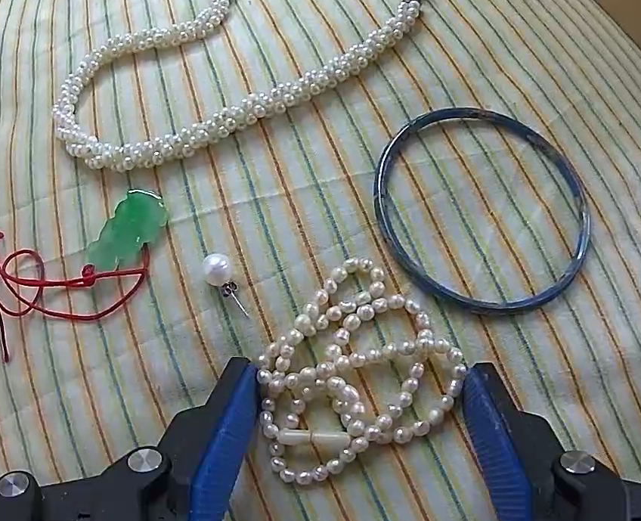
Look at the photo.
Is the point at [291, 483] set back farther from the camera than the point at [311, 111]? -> No
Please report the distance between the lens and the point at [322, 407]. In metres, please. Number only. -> 0.115
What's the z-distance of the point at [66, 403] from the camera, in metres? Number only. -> 0.114
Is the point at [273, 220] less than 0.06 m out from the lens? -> No
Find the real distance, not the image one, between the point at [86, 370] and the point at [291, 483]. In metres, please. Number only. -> 0.064
